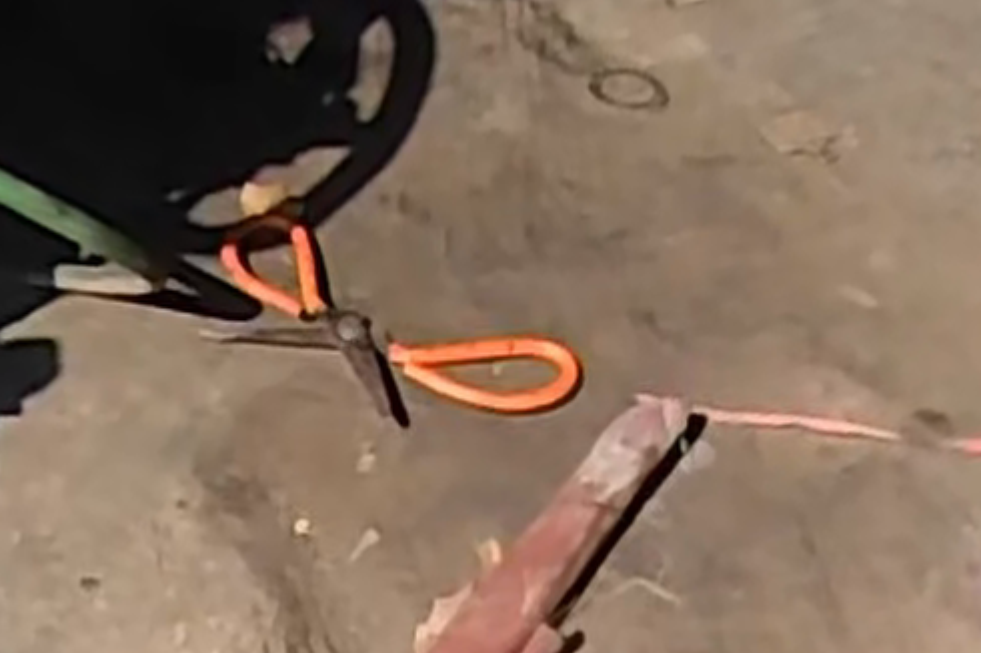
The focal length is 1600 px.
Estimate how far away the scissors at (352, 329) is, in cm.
84.5
